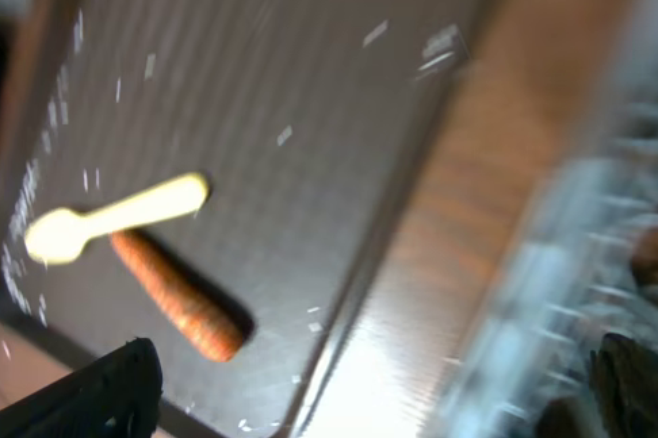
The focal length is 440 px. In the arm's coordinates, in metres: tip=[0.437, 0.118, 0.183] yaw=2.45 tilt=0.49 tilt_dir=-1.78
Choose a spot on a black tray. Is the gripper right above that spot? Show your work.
Black tray: pixel (244, 79)
Where the gripper would land: (441, 271)
Gap right in the picture ~ -0.132 m
Gap up in the picture ~ 0.126 m
Picture right, in the arm's axes = (cos(yaw), sin(yaw)) = (cos(2.45), sin(2.45)) = (-0.770, 0.638)
Picture up, in the arm's axes = (-sin(yaw), cos(yaw)) = (-0.638, -0.770)
Move = gap right * picture right + gap up * picture up = -0.132 * (-0.770, 0.638) + 0.126 * (-0.638, -0.770) = (0.021, -0.181) m
Target = tip + move = (0.437, 0.118) + (0.021, -0.181) = (0.458, -0.063) m
Length of the move = sqrt(0.021**2 + (-0.181)**2) = 0.182 m
Lined up (within 0.02 m)? 0.182 >= 0.02, so no
